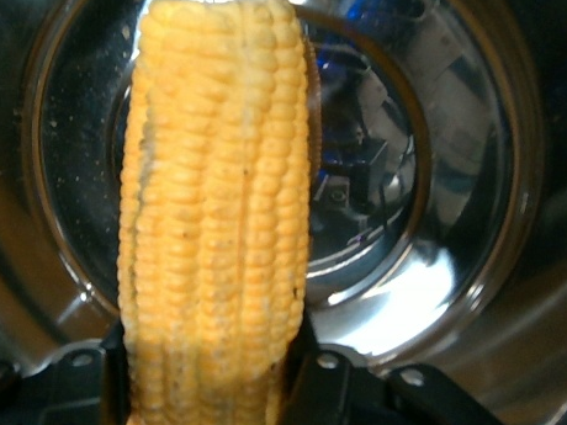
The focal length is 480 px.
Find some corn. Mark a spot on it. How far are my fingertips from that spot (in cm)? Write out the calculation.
Where the fingertips would meet: at (220, 322), depth ≈ 16.4 cm
Corn: at (212, 221), depth ≈ 11.6 cm
Forward = object depth − fingertip depth = 11.6 − 16.4 = -4.8 cm
Right of the fingertips ≈ 0.1 cm
Down from the fingertips ≈ -4.2 cm
Straight-line distance = √(forward² + right² + down²) = √((-4.8)² + 0.1² + (-4.2)²) = 6.4 cm
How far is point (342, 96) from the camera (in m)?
0.199
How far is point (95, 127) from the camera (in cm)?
20.3
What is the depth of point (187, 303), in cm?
11.9
